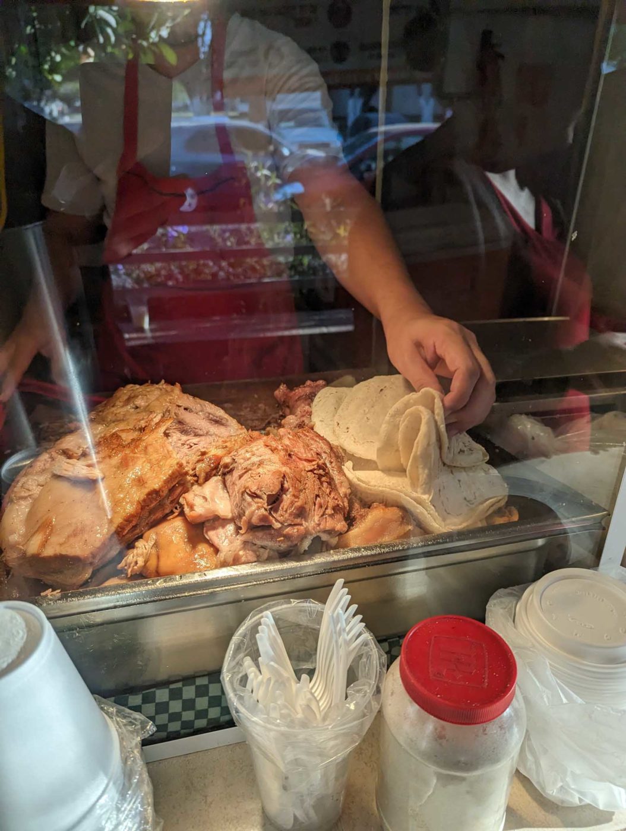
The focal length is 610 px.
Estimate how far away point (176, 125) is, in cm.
70.4
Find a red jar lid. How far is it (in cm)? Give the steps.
Location: (458, 670)
Opposite edges: (405, 638), (511, 701)
Span in pixels = sqrt((511 - 405)**2 + (701 - 638)**2) = 123 px
Actual span ~ 10.2 cm
Distance = focal length * actual span / span in pixels = 610 * 10.2 / 123 = 50.6 cm
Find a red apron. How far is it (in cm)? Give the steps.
Location: (190, 268)
Opposite edges: (135, 59), (205, 380)
Span in pixels = sqrt((205 - 135)**2 + (380 - 59)**2) = 329 px
Actual span ~ 45.0 cm
Distance = focal length * actual span / span in pixels = 610 * 45.0 / 329 = 83.4 cm
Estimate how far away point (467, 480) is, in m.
0.729
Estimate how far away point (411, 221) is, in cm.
99.5
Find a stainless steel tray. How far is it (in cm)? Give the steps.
Location: (372, 574)
Opposite edges: (68, 645), (600, 525)
Span in pixels = sqrt((600 - 68)**2 + (645 - 525)**2) = 545 px
Actual span ~ 56.4 cm
Distance = focal length * actual span / span in pixels = 610 * 56.4 / 545 = 63.1 cm
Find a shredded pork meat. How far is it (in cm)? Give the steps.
Location: (272, 498)
Opposite edges: (191, 521), (341, 469)
Span in pixels = sqrt((341 - 191)**2 + (521 - 469)**2) = 159 px
Actual span ~ 16.8 cm
Distance = focal length * actual span / span in pixels = 610 * 16.8 / 159 = 64.5 cm
